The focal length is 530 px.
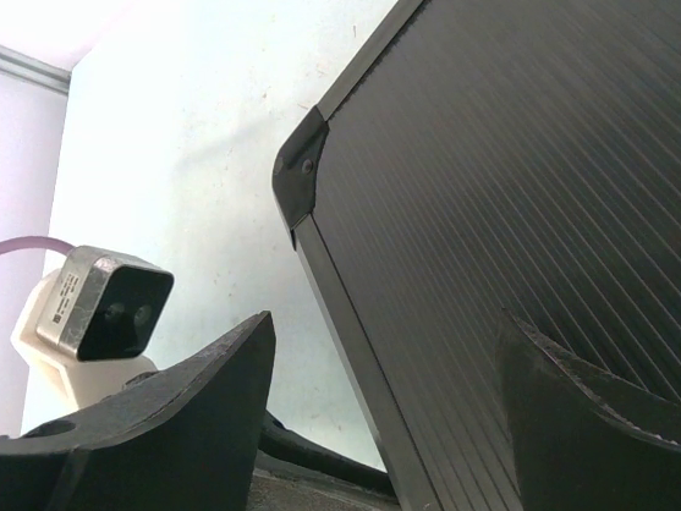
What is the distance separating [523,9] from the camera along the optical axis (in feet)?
0.592

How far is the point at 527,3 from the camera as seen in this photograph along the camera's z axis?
7.10 inches

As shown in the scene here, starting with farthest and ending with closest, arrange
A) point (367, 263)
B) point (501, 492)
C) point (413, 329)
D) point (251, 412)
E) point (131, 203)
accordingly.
point (131, 203) → point (367, 263) → point (413, 329) → point (501, 492) → point (251, 412)

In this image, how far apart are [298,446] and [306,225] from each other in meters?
0.093

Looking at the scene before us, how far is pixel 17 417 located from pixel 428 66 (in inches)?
33.97

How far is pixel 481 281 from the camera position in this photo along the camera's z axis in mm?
170

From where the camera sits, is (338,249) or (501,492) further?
(338,249)

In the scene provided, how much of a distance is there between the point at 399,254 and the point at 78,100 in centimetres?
73.0

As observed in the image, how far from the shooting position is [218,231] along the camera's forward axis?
44.9cm

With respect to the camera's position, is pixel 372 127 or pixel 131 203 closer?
pixel 372 127

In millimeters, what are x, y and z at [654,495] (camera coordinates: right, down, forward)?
(38, 29, 59)

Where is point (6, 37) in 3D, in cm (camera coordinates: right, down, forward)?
(-48.7, -32.0, 82.3)

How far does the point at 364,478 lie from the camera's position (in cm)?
20.5

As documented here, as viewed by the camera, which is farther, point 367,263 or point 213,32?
point 213,32

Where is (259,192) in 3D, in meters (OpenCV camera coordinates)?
(-0.061, -0.048, 0.413)

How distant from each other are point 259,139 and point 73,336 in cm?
25.4

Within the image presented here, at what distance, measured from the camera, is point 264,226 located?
1.319 feet

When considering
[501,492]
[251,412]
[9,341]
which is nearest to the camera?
[251,412]

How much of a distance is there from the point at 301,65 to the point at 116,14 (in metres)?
0.466

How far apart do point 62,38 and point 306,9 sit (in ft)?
1.869

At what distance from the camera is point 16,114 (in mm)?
878

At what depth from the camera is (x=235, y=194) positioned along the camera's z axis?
1.435 feet

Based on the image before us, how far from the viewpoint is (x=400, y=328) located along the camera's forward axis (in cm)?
18.9
